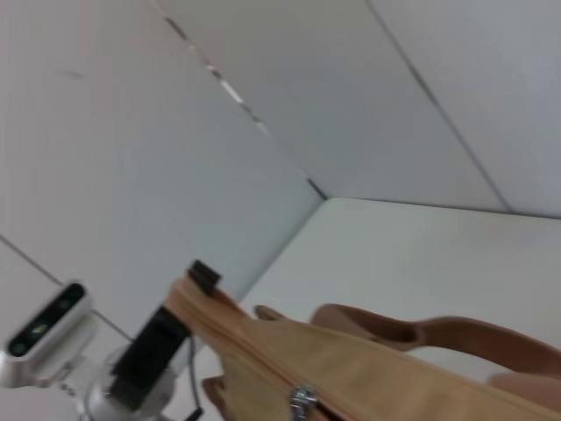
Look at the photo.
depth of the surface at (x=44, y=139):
76.4 cm
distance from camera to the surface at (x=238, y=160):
90.8 cm
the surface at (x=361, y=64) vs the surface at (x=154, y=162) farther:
the surface at (x=154, y=162)
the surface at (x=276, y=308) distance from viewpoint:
80.3 cm
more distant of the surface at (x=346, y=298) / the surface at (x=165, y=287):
the surface at (x=165, y=287)
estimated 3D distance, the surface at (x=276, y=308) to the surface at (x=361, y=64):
38.9 cm
